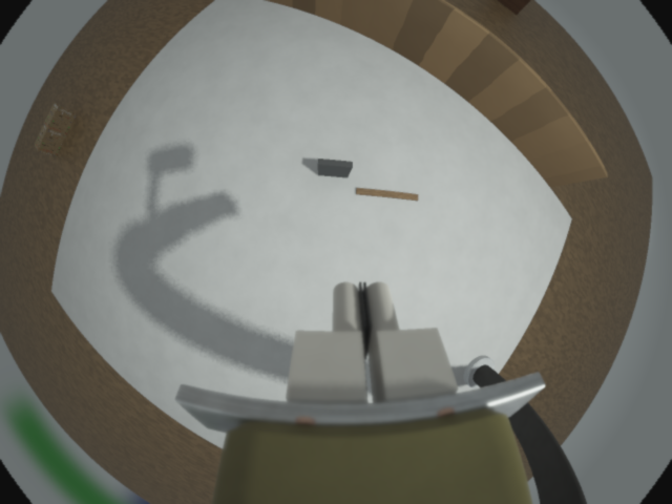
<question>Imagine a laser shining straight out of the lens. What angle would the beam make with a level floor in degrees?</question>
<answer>85°</answer>
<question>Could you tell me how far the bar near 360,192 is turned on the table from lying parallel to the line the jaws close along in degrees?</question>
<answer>3°</answer>
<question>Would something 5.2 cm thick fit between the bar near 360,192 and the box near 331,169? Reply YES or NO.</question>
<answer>NO</answer>
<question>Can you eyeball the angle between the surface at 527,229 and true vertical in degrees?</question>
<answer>90°</answer>
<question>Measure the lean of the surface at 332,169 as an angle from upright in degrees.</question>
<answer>2°</answer>
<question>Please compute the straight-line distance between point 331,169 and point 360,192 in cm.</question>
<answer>8.0 cm</answer>
